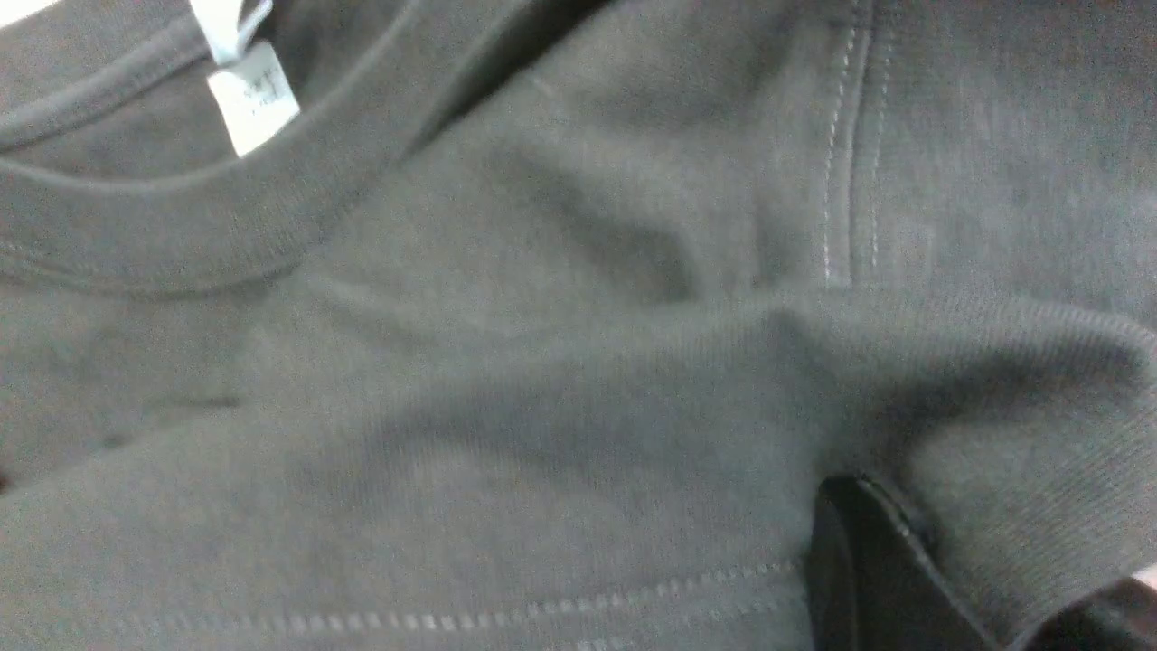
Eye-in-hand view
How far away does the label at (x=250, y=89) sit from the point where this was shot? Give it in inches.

It's roughly 7.4 in from the lens.

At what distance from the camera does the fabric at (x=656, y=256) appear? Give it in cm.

Around 15.1 cm.

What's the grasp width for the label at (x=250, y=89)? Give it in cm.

Roughly 1.7 cm.

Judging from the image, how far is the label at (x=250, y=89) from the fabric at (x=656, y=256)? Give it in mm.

roughly 105 mm

